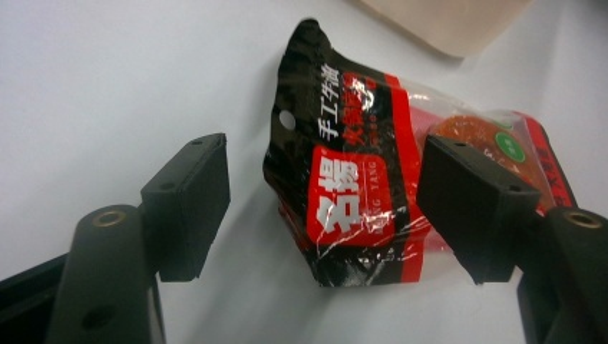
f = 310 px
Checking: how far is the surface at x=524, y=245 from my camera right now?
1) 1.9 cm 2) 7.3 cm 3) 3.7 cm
2) 7.3 cm
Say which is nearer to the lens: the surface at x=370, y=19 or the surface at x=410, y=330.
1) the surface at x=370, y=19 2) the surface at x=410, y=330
2) the surface at x=410, y=330
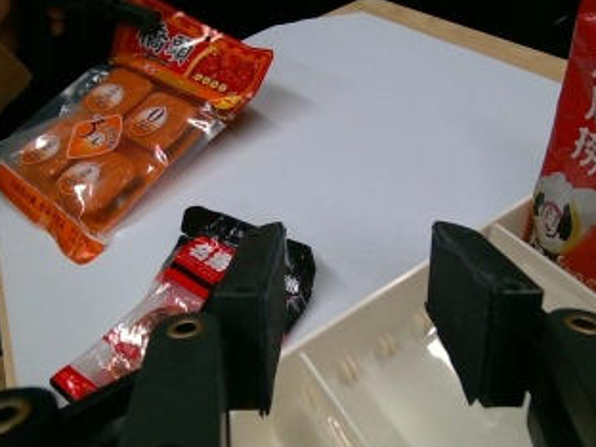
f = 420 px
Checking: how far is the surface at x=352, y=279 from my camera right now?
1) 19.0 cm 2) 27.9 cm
2) 27.9 cm
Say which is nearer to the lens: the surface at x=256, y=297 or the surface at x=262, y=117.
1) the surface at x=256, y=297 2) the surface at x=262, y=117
1) the surface at x=256, y=297
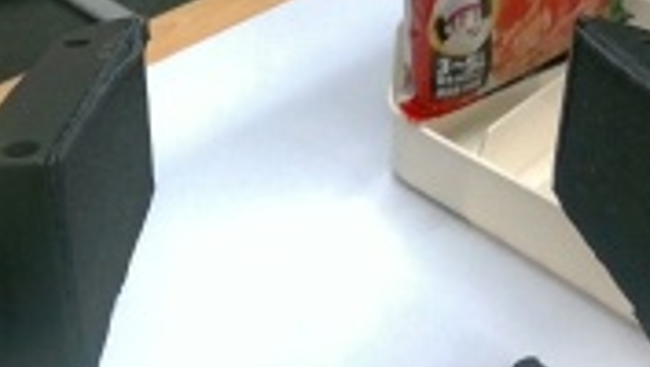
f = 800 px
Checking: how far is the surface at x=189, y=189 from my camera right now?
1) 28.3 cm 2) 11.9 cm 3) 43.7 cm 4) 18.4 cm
3) 43.7 cm
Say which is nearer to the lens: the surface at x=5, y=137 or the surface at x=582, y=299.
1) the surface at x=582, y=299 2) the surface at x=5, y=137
2) the surface at x=5, y=137
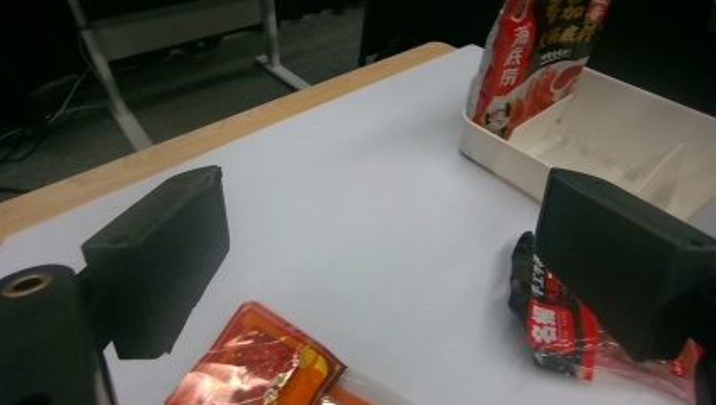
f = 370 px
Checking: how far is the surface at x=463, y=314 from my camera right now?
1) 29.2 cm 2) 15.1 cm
1) 29.2 cm
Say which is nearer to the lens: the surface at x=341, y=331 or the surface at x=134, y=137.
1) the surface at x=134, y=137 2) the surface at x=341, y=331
2) the surface at x=341, y=331
